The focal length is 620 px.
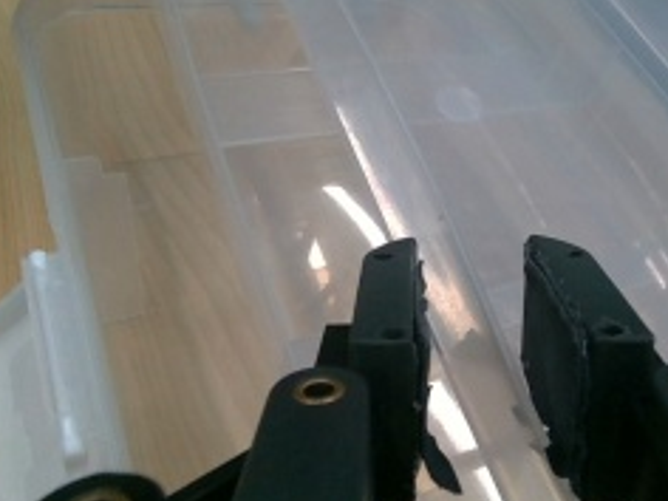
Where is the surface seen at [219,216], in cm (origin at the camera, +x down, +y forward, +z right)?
(-1.7, 32.5, -5.7)

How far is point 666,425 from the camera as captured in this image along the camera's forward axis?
6.1 cm

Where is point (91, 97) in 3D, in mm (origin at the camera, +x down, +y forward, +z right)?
(-85, 360, -132)

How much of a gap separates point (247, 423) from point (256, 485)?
0.707 feet

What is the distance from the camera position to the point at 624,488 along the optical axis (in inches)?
2.93

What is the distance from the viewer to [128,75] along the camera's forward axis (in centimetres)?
37.5

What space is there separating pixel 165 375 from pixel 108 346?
0.089ft

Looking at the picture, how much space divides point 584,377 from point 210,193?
28.1 centimetres

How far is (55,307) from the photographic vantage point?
17.6cm

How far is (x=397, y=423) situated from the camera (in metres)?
0.076

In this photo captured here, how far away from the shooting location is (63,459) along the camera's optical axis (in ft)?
0.521

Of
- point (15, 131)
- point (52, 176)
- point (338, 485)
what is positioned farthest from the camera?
point (15, 131)

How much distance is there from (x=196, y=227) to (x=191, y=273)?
0.089ft

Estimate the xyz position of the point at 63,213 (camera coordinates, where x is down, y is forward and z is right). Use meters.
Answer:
(-0.011, 0.195, -0.079)

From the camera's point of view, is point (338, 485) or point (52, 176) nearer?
point (338, 485)

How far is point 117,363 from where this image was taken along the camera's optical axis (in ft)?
0.895

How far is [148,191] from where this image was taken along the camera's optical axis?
0.328 m

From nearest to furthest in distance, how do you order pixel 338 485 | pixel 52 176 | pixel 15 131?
pixel 338 485
pixel 52 176
pixel 15 131

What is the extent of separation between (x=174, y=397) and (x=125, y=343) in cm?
3.3

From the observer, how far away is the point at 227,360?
0.280 m

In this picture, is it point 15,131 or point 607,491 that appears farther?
point 15,131

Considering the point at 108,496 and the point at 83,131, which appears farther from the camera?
the point at 83,131

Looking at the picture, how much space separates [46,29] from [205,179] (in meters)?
0.107
